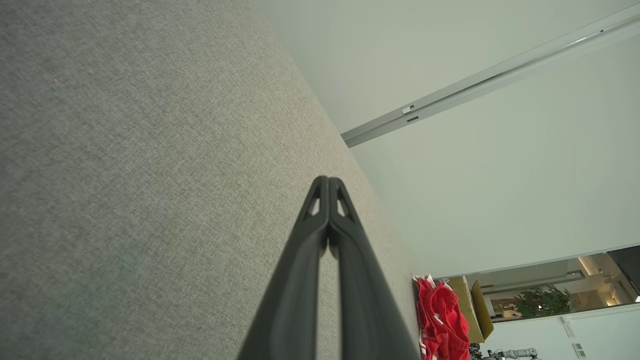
Say whether the tan cardboard box located at (481,312) sits closer to the lens than point (198,310) does.
A) No
B) Yes
A)
How far away from the viewer does the metal rail located at (489,75) sit?
A) 0.378 m
B) 0.597 m
B)
From this vantage point, how far off is point (208,193)?
A) 0.164 m
B) 0.105 m
A)
camera to point (529,155) distance pls
A) 2.967 m
B) 0.703 m
C) 1.444 m
B)
Of point (432,19) and point (240,164), which is a longer way from the camera?
A) point (432,19)
B) point (240,164)
A)
How far from the camera would you say point (502,260) is?
A) 3.888 m
B) 0.991 m
C) 7.700 m
D) 1.963 m
B)
what is distance of point (419,133) to the camera
A) 0.370 m
B) 0.733 m
B)
